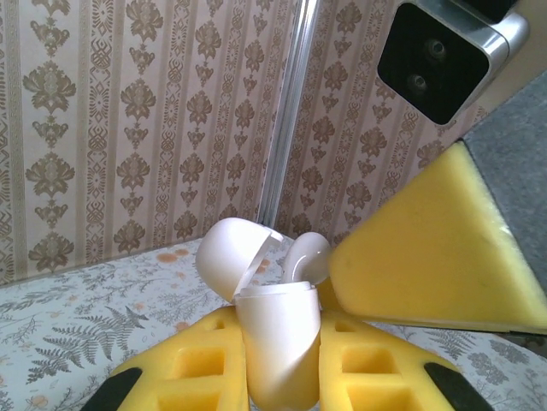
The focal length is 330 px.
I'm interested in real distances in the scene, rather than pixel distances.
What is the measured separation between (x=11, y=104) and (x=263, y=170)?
23.65 inches

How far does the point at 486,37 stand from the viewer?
0.110 metres

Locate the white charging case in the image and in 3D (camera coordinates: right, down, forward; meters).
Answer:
[281,351], at (0.001, 0.032, 0.072)

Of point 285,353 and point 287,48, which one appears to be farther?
point 287,48

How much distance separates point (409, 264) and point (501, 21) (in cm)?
9.6

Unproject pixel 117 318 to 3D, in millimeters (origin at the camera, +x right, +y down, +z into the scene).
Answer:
(-230, 163, 477)

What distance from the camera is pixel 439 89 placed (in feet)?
0.450

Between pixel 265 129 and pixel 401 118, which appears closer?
pixel 401 118

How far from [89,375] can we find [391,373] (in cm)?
43.0

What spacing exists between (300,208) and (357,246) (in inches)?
34.69

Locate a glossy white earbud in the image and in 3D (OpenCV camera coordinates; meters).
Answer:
[307,255], at (0.009, 0.014, 0.094)

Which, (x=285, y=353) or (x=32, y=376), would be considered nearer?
(x=285, y=353)

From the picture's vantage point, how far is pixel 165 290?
0.563 meters

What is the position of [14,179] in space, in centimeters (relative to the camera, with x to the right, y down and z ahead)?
(-39.3, -4.0, 49.3)

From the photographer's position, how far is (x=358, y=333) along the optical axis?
7.5cm

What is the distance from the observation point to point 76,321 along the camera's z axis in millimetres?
456

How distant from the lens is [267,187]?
3.215 feet

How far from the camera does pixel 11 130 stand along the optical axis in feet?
1.552

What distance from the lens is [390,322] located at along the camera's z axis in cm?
7.0
